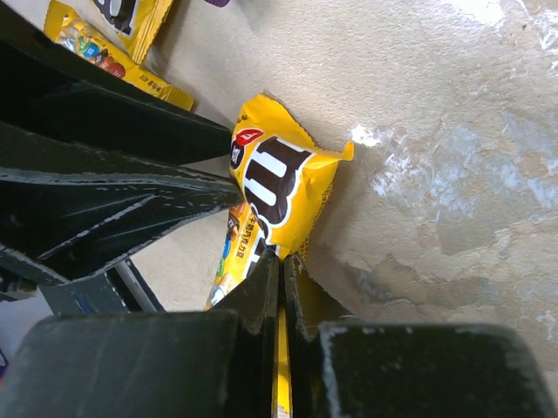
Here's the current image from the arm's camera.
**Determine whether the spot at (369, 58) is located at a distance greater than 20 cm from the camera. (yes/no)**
No

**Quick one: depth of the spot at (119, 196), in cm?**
12.2 cm from the camera.

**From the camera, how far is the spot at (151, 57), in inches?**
The spot at (151, 57) sits about 7.6 in away.

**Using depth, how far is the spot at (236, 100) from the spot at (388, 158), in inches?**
I get 3.1 in.

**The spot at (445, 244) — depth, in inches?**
Its depth is about 4.8 in.

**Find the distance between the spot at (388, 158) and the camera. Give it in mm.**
Roughly 128 mm.

